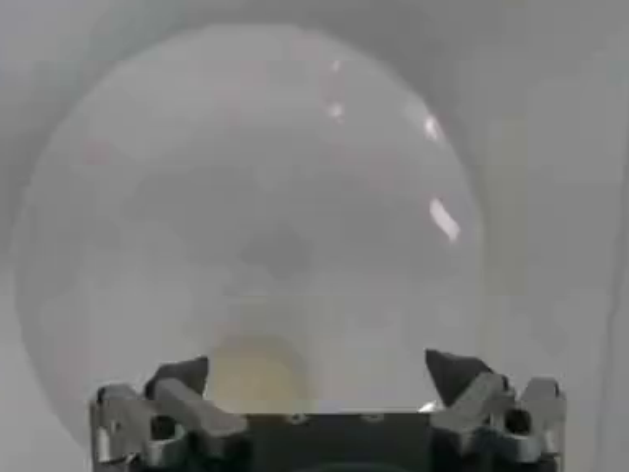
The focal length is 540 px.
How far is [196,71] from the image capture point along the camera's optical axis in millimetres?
328

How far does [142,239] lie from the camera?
33.3cm

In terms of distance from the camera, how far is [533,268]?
433 mm

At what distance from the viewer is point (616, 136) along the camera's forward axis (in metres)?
0.456

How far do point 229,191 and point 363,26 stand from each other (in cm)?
15.5

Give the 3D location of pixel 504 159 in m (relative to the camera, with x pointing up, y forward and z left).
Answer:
(0.060, 0.422, -0.148)

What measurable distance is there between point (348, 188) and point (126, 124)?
15.3 centimetres

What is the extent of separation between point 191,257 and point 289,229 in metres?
0.068

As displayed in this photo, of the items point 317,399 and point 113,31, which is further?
point 317,399

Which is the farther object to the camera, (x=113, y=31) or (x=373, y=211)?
(x=373, y=211)

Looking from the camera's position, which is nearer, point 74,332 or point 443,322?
point 74,332

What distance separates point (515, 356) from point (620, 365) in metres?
0.109

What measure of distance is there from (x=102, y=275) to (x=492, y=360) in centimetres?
29.8

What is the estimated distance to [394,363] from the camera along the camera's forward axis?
1.288 ft

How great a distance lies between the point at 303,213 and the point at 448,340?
148 mm

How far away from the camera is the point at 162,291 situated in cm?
33.8

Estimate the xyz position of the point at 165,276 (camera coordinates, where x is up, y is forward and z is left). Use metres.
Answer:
(-0.026, 0.339, 0.096)

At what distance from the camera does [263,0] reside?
359mm

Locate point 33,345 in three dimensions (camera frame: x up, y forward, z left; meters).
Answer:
(-0.064, 0.305, 0.165)

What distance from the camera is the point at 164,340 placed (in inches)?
13.36

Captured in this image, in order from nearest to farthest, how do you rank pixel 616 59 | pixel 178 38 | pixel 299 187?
pixel 178 38, pixel 299 187, pixel 616 59

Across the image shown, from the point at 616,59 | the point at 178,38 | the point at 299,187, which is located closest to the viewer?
the point at 178,38

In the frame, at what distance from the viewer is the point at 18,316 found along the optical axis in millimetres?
301
